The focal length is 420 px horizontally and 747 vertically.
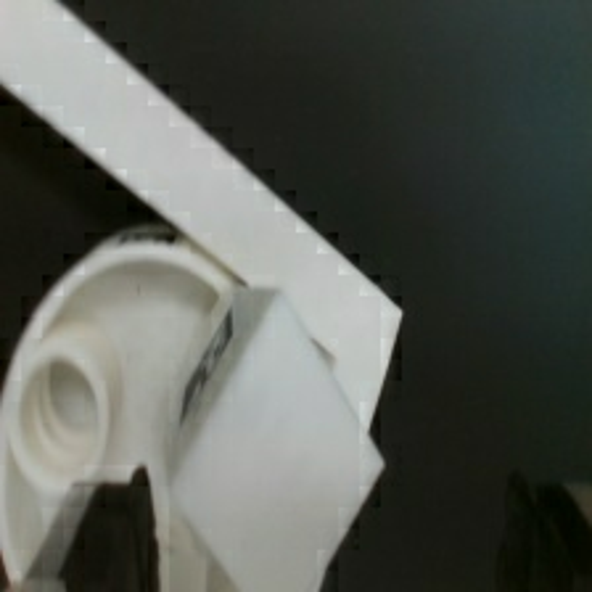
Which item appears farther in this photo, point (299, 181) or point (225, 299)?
point (299, 181)

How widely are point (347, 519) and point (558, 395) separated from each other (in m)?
0.167

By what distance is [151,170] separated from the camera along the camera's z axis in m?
0.142

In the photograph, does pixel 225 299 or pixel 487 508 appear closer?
pixel 225 299

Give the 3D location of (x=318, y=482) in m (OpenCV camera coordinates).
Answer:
(0.004, 0.025, 0.097)

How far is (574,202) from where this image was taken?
20.4 cm

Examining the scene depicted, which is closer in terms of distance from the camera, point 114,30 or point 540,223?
point 114,30

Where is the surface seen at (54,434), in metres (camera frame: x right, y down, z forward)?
(-0.095, 0.031, 0.161)

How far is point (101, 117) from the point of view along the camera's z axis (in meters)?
0.137

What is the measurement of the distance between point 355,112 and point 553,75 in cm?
9.6

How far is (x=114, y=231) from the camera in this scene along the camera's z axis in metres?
0.168

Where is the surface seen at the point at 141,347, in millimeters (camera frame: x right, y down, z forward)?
(-64, 13, 169)

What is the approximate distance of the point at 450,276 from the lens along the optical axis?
0.196 m

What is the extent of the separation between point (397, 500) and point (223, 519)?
132 millimetres

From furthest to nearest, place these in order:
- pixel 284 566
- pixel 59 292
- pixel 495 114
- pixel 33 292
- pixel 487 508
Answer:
pixel 487 508 → pixel 495 114 → pixel 33 292 → pixel 59 292 → pixel 284 566

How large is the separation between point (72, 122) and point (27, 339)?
4.4 centimetres

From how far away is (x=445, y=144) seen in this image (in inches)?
7.43

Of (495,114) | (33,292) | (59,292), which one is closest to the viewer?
(59,292)

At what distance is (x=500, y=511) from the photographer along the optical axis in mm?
216

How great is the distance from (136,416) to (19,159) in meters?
0.071

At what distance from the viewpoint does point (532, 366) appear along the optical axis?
0.210 meters

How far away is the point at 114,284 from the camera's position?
16.3 cm

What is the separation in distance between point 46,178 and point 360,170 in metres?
0.127
